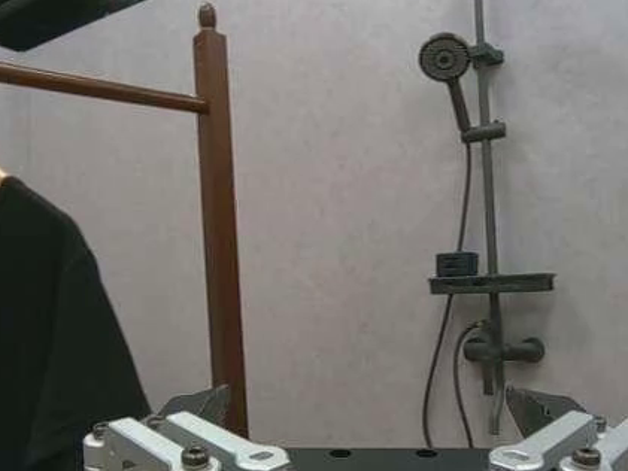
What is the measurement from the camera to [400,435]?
1549 millimetres

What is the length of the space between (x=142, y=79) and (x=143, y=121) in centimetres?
14.6

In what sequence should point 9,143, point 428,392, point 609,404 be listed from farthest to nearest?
point 9,143, point 428,392, point 609,404

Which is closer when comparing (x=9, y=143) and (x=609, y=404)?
(x=609, y=404)

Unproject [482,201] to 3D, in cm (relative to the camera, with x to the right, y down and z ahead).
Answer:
(42.5, -8.4, 145.4)

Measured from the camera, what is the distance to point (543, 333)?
1.357m

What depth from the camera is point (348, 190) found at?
1678mm

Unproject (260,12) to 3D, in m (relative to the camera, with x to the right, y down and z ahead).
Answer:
(-0.166, -0.703, 1.883)

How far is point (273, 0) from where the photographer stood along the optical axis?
1.853 metres

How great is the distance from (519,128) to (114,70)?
1.555 m

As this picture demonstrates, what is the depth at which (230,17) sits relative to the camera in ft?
6.406

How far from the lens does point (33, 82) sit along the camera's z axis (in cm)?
72.0

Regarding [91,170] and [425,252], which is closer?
[425,252]

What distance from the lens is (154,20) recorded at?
215.6 cm

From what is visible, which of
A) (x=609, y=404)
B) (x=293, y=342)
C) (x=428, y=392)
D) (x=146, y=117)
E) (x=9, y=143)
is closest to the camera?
(x=609, y=404)

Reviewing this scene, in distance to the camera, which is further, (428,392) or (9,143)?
(9,143)

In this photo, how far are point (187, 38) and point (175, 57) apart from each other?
3.50 inches

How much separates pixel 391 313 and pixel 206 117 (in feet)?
2.979

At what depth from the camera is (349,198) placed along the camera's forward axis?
167.4 cm

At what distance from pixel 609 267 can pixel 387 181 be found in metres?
0.608

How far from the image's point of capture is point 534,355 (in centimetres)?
134.0

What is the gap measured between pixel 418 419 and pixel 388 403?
95mm

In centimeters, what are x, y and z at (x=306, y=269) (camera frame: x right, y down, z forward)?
(-1.9, 10.1, 174.6)
